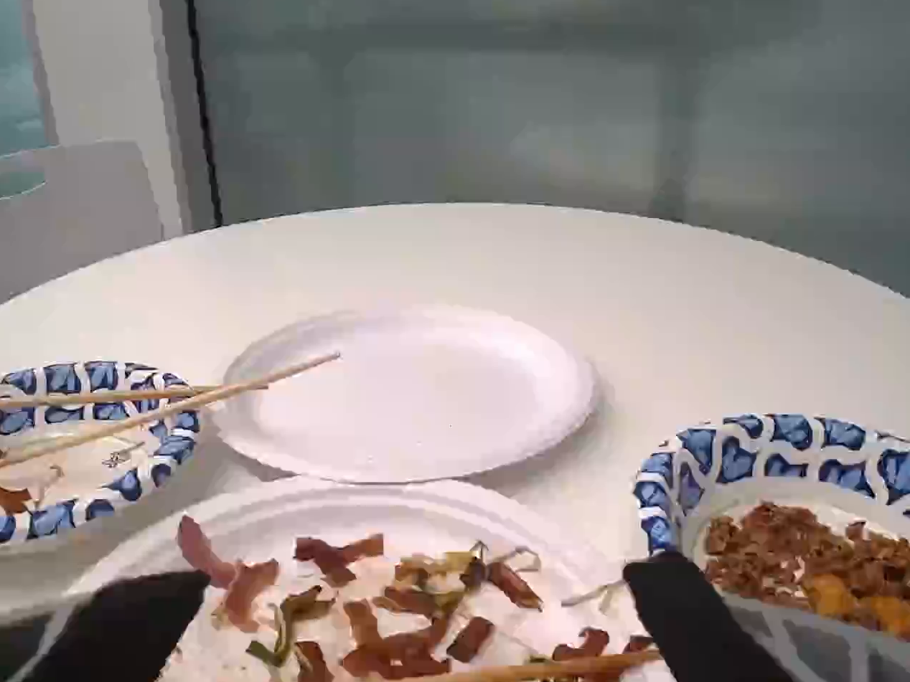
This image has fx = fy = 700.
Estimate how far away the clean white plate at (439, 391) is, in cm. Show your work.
Real span ≈ 24.1 cm
Edges: (220, 404), (595, 384)
Span in the image = √((595 − 220)² + (404 − 384)²) = 376 px
Distance from the camera = focal length × real span / span in the image = 700 × 24.1 / 376 = 44.9 cm
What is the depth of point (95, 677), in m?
0.083
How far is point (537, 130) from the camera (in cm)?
95.9
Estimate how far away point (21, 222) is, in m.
1.095
